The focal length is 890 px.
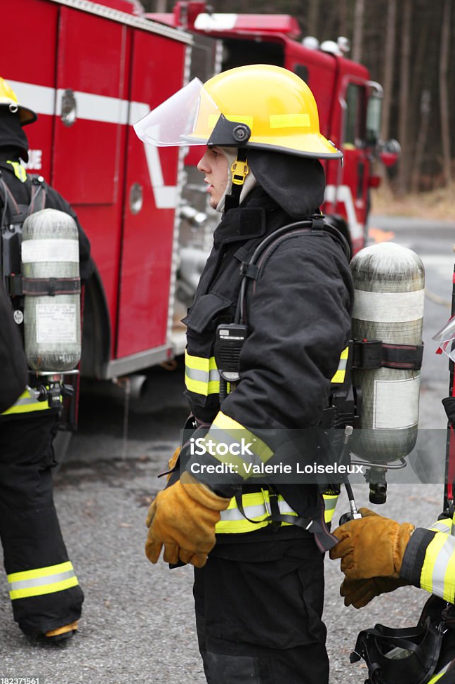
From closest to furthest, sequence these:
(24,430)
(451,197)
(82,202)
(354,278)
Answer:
(354,278), (24,430), (82,202), (451,197)

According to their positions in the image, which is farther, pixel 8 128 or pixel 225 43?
pixel 225 43

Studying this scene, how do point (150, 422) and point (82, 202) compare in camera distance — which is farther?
point (150, 422)

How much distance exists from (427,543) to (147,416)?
4.46m

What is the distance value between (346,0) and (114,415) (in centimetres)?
2937

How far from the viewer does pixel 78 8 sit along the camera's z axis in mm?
4241

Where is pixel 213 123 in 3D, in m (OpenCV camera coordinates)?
(-0.04, -0.54, 2.21)

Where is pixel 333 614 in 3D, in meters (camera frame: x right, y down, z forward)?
(0.43, 1.09, 3.58)

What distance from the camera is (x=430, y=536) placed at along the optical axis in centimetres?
212

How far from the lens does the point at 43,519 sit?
329 centimetres

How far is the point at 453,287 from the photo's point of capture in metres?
2.46

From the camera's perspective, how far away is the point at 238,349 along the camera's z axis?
2065 millimetres

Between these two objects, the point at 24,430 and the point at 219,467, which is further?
the point at 24,430

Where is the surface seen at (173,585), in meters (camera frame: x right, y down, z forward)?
(-0.23, 1.04, 3.84)

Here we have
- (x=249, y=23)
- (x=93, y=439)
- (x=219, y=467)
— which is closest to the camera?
(x=219, y=467)

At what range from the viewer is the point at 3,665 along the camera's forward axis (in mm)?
3107

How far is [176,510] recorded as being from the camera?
6.50 feet

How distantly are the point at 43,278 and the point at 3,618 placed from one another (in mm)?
1329

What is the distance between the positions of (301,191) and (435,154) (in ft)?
131

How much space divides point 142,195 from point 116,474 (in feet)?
5.29

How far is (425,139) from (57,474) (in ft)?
122

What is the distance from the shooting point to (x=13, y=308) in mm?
3275

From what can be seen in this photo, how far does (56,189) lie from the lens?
4.27 metres
